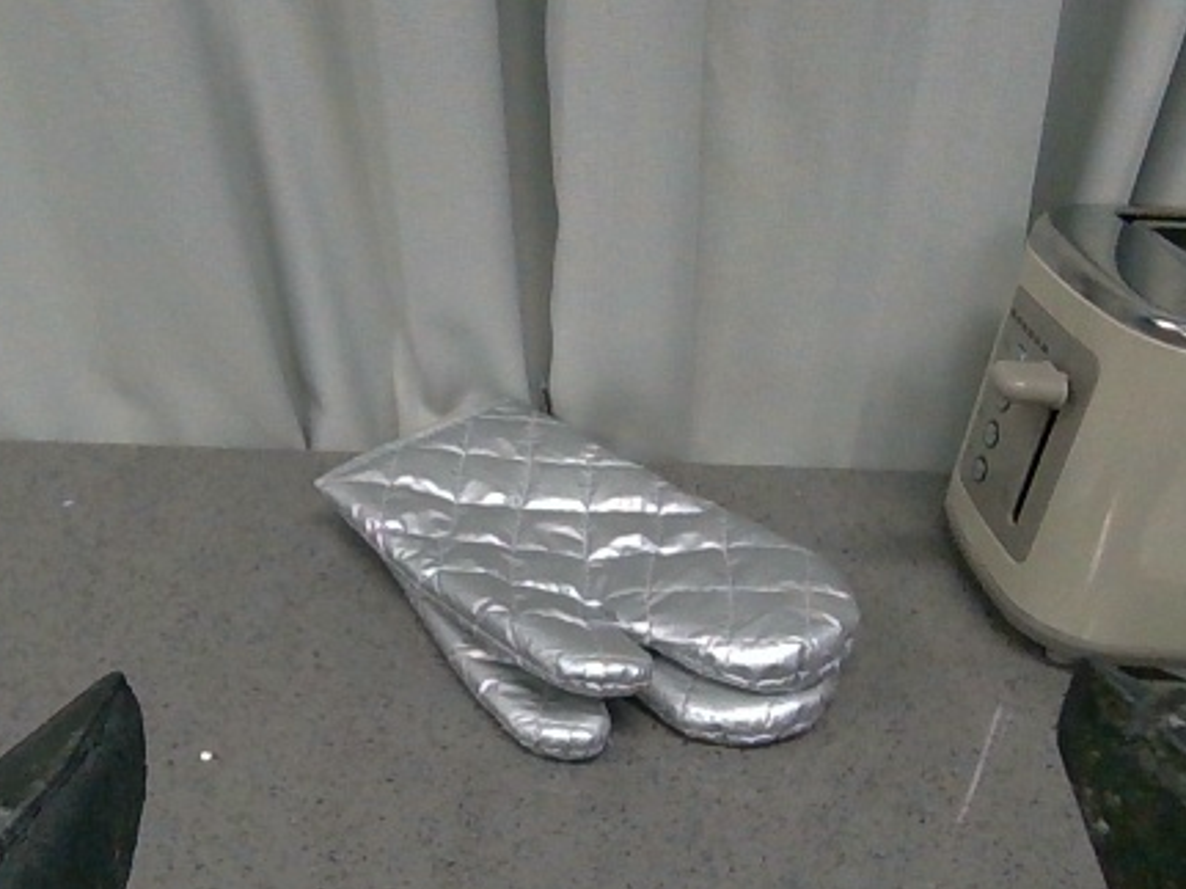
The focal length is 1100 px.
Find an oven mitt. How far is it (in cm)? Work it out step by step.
Pixel: (551, 549)
Edges: (363, 457), (827, 699)
Apparent size = sqrt((827 - 363)**2 + (699 - 457)**2) = 523 px
Actual size ~ 27.7 cm
Depth = focal length * actual size / apparent size = 1100 * 27.7 / 523 = 58.3 cm
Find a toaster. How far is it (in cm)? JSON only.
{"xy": [1157, 496], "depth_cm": 46.8}
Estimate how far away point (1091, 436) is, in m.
0.475
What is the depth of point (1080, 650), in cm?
52.0
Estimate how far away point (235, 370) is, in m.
0.670
